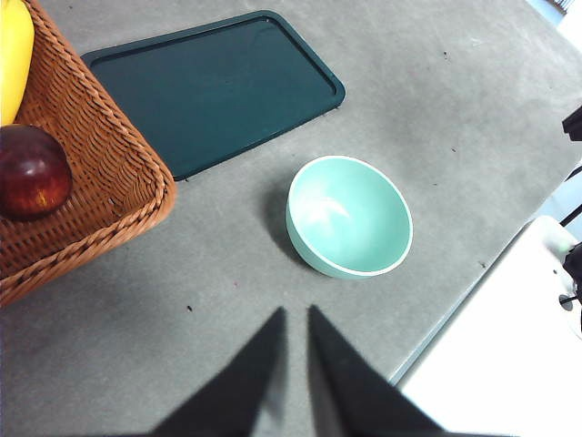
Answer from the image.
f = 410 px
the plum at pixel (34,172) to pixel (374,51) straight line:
18.4in
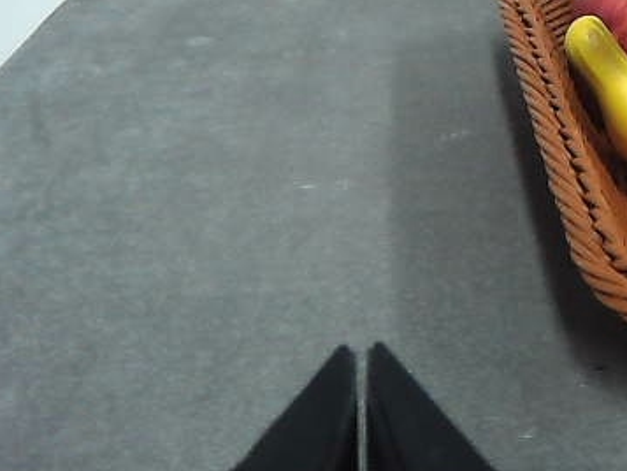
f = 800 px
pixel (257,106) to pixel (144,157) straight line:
2.8in
